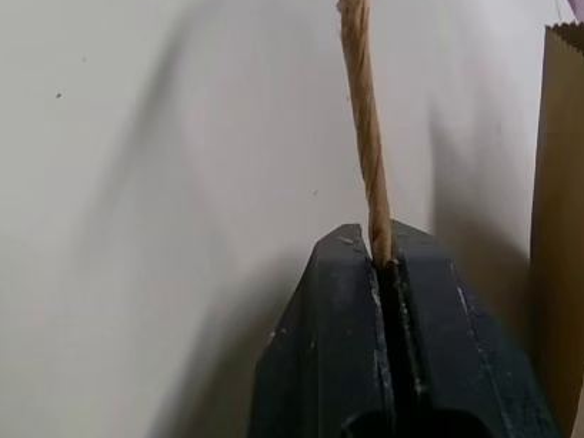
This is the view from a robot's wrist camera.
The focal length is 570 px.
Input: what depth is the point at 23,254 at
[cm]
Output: Somewhere near 7.5 centimetres.
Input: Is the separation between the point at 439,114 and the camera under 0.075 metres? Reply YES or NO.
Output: NO.
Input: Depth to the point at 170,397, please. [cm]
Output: Looks like 8.3 centimetres.
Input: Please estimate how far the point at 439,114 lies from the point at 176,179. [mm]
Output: 112 millimetres or so.
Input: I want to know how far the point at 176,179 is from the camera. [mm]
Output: The point at 176,179 sits about 95 millimetres away.
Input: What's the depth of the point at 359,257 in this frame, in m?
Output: Roughly 0.076 metres from the viewpoint.
